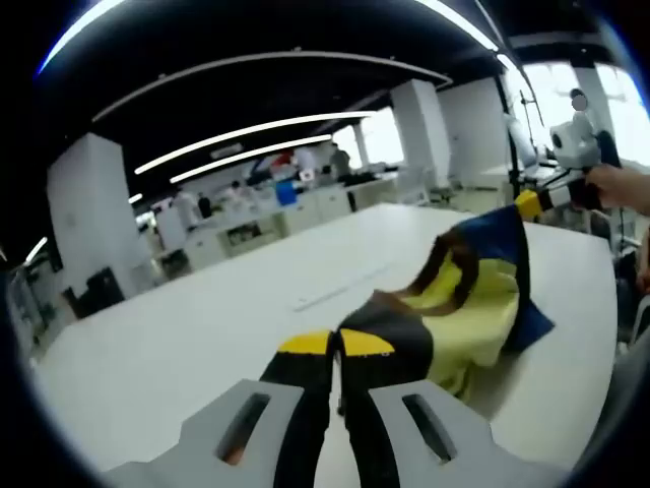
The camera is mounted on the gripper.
1. Depth of point [295, 168] from the viewer? No need to be exact.
5.8 metres
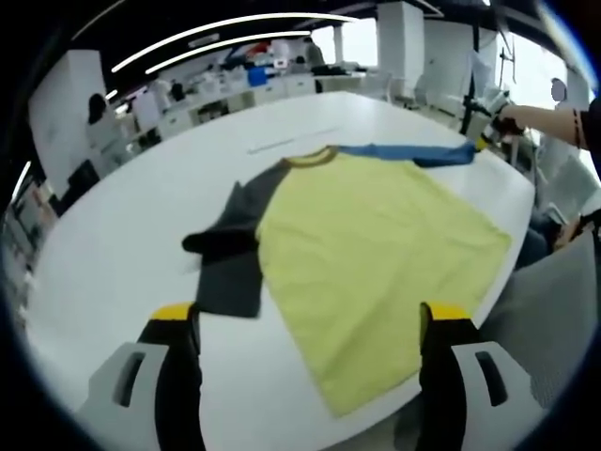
2. Depth of point [297, 67] from the viewer? No need to be exact.
3.4 metres
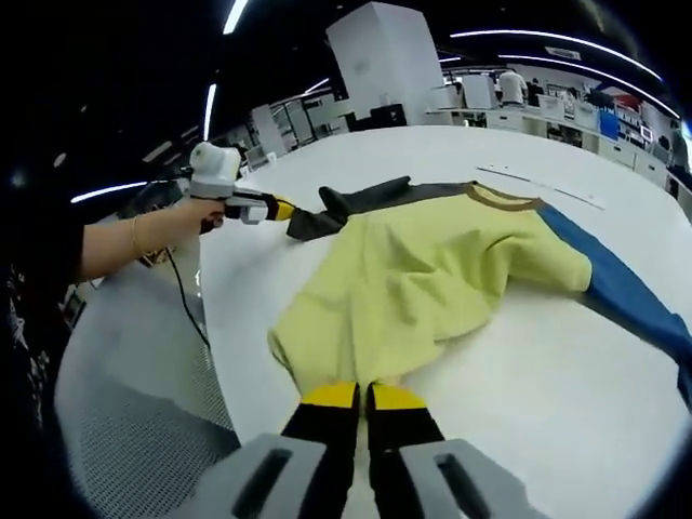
3. Depth of point [218, 297] from the viewer? No need to be exact.
0.3 metres
